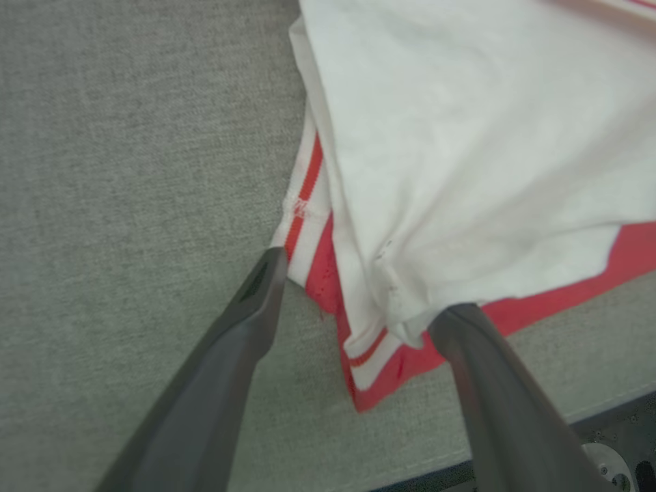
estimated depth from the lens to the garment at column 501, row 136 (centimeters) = 10.1
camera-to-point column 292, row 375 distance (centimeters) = 11.3
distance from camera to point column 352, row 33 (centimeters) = 9.7
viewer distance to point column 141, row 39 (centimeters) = 10.4
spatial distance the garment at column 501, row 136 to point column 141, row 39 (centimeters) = 11.9
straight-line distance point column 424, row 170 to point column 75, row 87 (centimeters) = 11.3
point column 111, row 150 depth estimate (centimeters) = 10.4
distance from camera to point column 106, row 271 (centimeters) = 10.5
